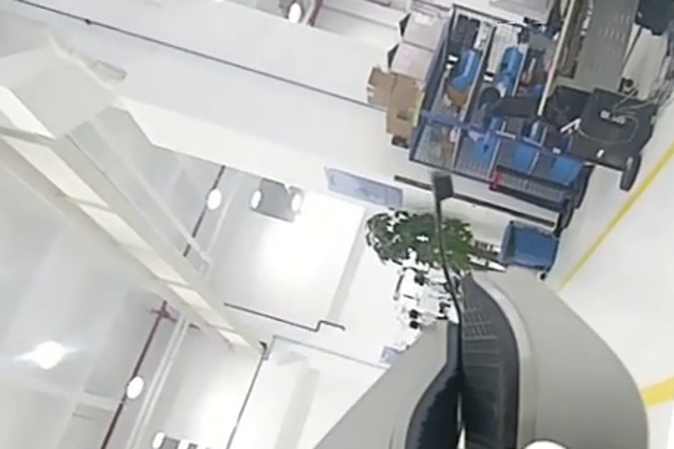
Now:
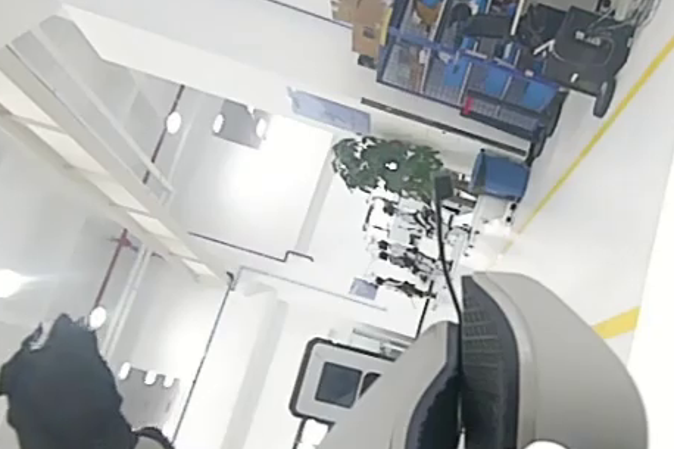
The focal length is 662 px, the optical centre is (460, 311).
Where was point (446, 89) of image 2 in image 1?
[476, 165]
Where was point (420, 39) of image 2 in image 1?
[450, 119]
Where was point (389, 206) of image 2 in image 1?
[419, 276]
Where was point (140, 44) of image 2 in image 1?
[186, 130]
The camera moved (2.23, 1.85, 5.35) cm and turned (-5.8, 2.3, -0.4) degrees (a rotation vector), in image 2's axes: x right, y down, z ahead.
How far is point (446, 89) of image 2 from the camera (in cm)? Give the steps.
Match in image 1: (476, 165)
Lens distortion: small
With the camera's turn undone = (476, 165) rotated by (5.8, -2.3, 0.4) degrees = (451, 93)
Parallax in x = 451 - 446 = 5 px, too small to triangulate
Estimated depth ≈ 514.9 cm
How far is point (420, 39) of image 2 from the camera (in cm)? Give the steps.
Match in image 1: (450, 119)
Lens distortion: small
With the camera's turn undone = (450, 119) rotated by (5.8, -2.3, 0.4) degrees = (424, 43)
Parallax in x = 424 - 420 = 4 px, too small to triangulate
Estimated depth ≈ 478.9 cm
